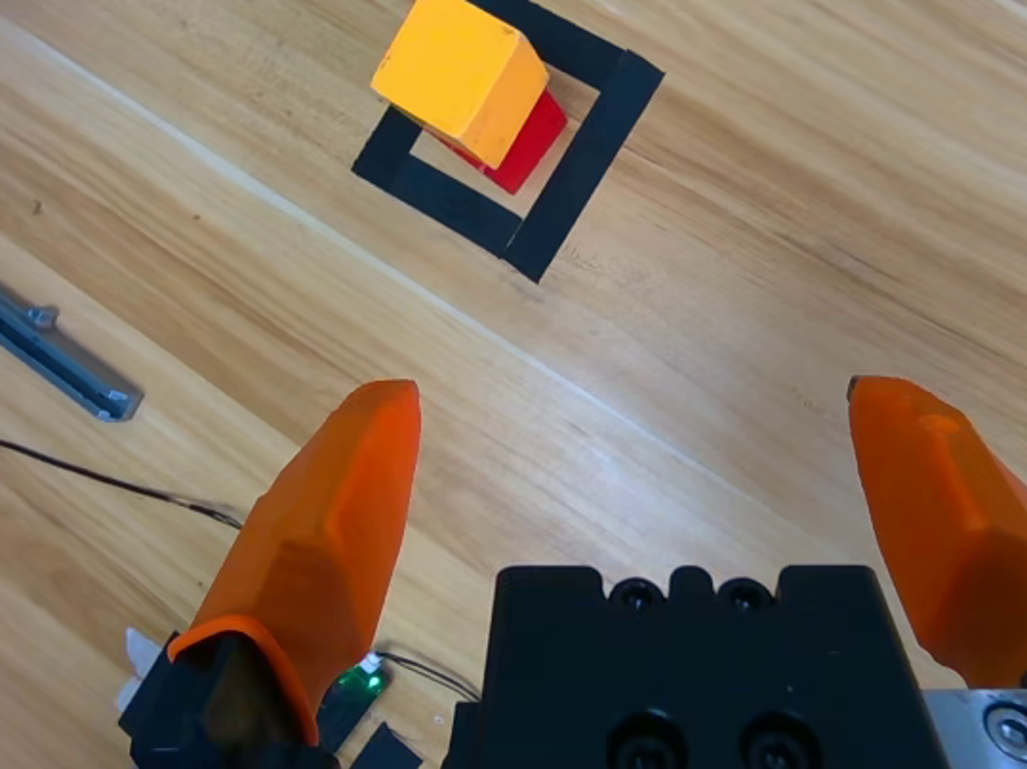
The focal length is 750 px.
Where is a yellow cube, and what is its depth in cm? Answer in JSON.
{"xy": [460, 69], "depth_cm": 24.0}
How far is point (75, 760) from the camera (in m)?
0.356
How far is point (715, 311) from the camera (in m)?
0.304
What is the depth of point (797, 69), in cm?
29.9
